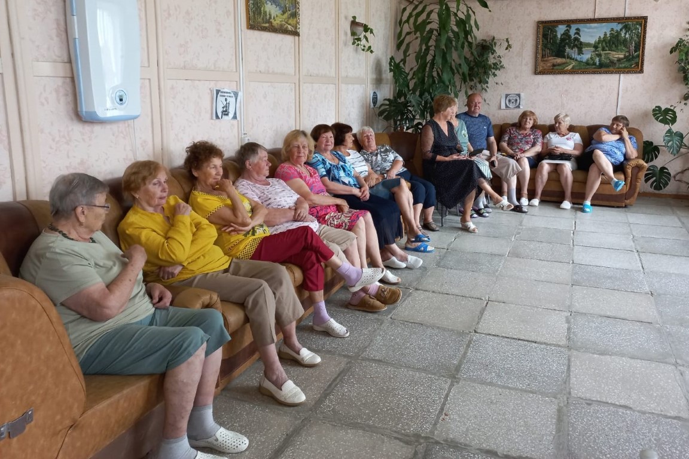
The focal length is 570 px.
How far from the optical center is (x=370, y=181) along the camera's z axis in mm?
4934

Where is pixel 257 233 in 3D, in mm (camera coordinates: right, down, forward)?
(-486, 25, 3160)

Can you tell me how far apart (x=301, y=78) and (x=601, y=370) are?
335 cm

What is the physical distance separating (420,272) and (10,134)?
2892 millimetres

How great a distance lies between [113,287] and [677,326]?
3.10 metres

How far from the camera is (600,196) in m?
6.76

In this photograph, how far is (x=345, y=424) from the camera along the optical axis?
238 centimetres

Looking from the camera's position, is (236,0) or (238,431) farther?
(236,0)

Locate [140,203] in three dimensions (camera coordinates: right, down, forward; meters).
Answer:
(-0.93, -0.12, 2.59)

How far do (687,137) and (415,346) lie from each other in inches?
235

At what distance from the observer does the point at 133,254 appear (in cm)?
219

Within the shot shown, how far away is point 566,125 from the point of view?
7.08 meters

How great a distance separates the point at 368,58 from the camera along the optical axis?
6457mm

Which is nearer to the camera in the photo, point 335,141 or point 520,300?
point 520,300

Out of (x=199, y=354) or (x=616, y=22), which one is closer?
(x=199, y=354)

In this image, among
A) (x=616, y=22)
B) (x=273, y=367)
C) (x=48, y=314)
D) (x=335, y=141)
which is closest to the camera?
(x=48, y=314)

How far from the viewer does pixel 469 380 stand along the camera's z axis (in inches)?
108

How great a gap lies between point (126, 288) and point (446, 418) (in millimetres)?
1411

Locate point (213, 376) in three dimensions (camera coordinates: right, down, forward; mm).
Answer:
(-509, 569, 2193)

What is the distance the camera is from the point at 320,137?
4.35 metres

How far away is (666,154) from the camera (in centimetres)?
731

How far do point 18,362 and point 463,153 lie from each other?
516cm

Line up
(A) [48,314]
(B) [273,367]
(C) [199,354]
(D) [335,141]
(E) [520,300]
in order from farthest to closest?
(D) [335,141] > (E) [520,300] > (B) [273,367] > (C) [199,354] > (A) [48,314]
